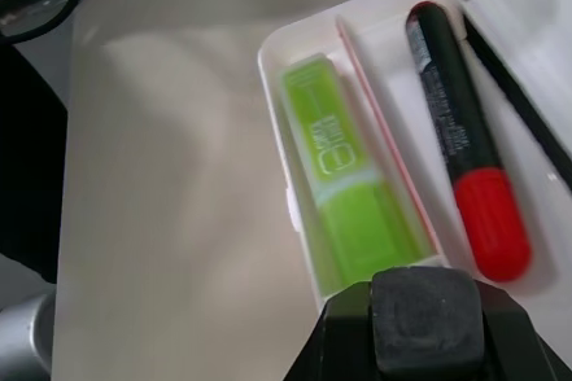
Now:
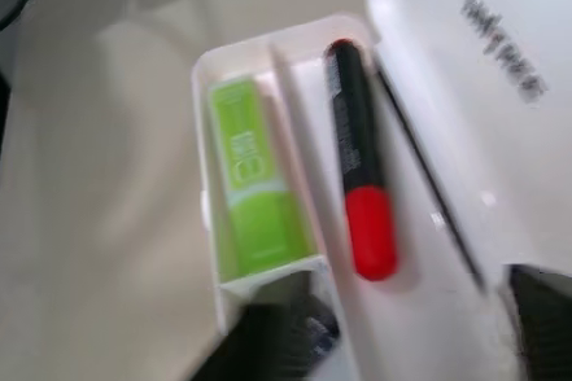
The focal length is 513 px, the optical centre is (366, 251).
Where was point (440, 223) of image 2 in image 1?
out of view
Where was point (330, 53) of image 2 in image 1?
[411, 19]
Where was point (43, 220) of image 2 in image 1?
[112, 235]
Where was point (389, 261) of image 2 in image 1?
[522, 256]
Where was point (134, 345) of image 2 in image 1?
[224, 372]
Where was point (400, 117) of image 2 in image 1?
[504, 83]
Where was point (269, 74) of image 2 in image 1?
[341, 50]
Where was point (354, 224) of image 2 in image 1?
[472, 215]
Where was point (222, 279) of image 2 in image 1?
[323, 291]
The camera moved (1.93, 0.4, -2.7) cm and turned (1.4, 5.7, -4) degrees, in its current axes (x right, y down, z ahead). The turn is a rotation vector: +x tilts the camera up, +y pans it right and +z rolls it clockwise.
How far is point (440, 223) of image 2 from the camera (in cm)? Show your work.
In image 1: out of view, so can't triangulate
Depth by eye ≈ 17.7 cm
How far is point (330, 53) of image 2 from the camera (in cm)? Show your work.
In image 1: (411, 19)
Lens distortion: small
Without the rotation = (411, 19) rotated by (-1.4, -5.7, 4) degrees = (375, 37)
Shift in x = 375 − 330 = 45 px
Pixels from centre = 375 − 366 = 9 px
Depth = (focal length × move right − pixels from centre × move ahead) ÷ shift = (513 × 1.93 − 9 × (-2.7)) ÷ 45 = (990.09 − (-24.3)) ÷ 45 = 1014.39 ÷ 45 = 22.5 cm
